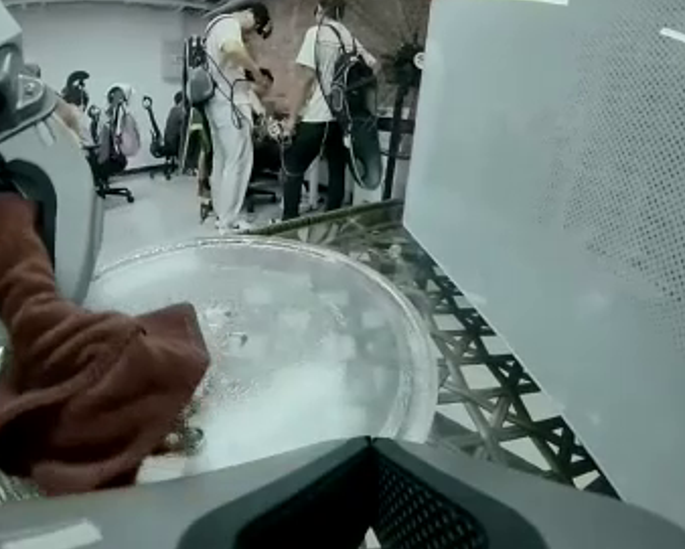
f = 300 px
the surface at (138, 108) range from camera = 3.9 m.
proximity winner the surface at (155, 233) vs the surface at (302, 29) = The surface at (155, 233).
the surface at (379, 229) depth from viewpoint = 0.4 m.
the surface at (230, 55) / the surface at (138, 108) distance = 3.4 m.
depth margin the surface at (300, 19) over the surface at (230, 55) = 1.4 m.
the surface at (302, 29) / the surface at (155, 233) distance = 2.9 m.
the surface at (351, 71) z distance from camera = 1.7 m.
